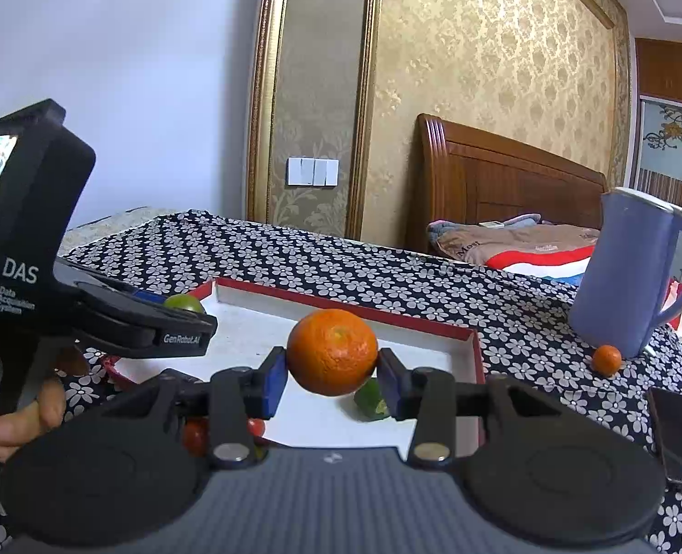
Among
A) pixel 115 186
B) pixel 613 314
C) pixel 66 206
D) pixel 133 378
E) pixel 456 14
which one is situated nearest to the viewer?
pixel 66 206

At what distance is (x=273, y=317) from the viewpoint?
1.307 ft

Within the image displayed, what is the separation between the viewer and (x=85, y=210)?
841 mm

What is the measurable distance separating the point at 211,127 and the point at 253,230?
52.0 cm

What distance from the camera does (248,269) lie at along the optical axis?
535mm

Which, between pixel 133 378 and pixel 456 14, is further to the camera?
pixel 456 14

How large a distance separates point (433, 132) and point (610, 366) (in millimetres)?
1098

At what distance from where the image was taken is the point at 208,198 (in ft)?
3.517

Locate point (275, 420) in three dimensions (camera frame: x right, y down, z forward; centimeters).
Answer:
(-5.3, 11.9, 26.0)

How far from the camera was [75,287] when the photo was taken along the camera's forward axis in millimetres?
106

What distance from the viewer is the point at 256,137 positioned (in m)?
0.964

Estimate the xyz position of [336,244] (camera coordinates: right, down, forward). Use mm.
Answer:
(-8, -66, 691)

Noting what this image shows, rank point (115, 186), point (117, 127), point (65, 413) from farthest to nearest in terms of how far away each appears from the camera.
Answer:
1. point (115, 186)
2. point (117, 127)
3. point (65, 413)

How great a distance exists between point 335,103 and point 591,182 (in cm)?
185.6

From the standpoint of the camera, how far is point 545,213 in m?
1.563

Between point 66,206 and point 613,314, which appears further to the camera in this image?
point 613,314

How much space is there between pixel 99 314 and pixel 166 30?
1.128 metres

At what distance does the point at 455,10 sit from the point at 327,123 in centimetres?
84.8

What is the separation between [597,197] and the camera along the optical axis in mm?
1848

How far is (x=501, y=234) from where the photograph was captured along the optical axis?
3.978 feet

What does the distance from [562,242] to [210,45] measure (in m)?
1.601

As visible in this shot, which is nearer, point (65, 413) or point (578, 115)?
point (65, 413)

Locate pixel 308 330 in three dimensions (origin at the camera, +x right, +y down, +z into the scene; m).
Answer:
(-0.013, 0.022, 0.137)
